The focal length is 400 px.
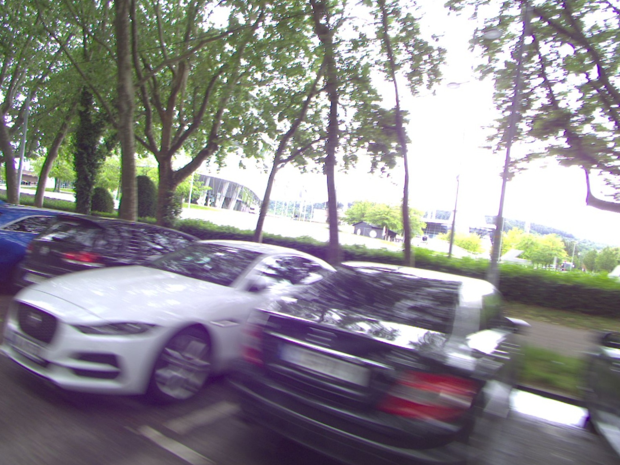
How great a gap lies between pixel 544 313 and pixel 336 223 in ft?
25.0

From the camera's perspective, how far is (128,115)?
11.5 metres

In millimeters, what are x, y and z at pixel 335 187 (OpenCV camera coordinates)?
(550, -920, 8578)

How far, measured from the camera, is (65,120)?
92.6 feet

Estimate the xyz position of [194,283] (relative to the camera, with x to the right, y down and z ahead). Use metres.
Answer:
(-1.12, 0.48, 3.88)

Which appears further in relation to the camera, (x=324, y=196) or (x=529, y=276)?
(x=529, y=276)

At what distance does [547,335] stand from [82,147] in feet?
85.4

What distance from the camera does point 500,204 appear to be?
1203cm

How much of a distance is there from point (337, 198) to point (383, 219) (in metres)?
66.2

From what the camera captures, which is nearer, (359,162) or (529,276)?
(529,276)

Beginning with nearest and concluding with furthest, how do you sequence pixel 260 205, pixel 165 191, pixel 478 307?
pixel 478 307
pixel 260 205
pixel 165 191

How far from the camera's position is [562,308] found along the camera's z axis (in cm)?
1287

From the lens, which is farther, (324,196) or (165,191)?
(165,191)

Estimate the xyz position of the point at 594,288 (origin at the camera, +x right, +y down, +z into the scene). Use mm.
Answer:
(8802, 1686, 12375)

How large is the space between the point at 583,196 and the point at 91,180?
25.6 meters

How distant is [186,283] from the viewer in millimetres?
3874

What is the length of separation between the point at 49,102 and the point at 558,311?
101ft

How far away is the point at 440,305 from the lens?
9.26 feet

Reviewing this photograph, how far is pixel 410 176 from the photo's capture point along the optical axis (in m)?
14.0

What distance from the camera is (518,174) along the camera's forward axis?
19366mm

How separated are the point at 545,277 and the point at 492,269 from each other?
2.94 m

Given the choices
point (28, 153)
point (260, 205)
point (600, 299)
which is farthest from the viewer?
point (28, 153)

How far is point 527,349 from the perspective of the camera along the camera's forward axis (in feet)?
21.9
